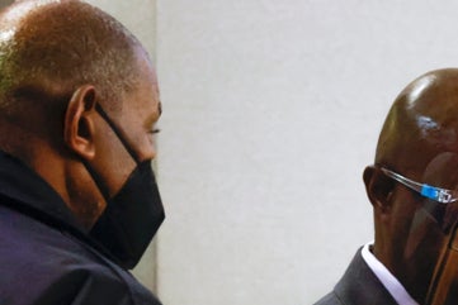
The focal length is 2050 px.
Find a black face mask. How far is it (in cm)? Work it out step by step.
Position in the image: (128, 209)
Endpoints: (99, 105), (130, 268)
Span in the image = √((130 − 99)² + (268 − 105)²) = 166 px
True span ≈ 14.0 cm
Depth = focal length × true span / span in the image = 2050 × 14.0 / 166 = 172.9 cm
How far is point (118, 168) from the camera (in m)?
1.684
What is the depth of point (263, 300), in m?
2.380
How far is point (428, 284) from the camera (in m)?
1.785
